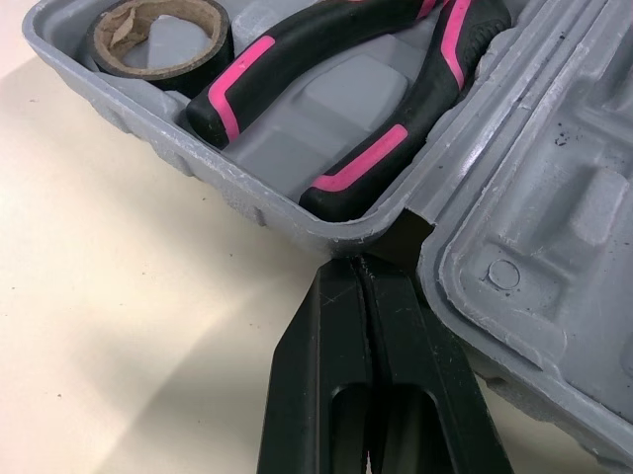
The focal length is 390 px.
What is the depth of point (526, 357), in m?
0.073
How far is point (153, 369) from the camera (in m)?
0.089
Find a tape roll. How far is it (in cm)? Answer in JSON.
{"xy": [210, 47], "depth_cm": 11.5}
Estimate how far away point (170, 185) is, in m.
0.107
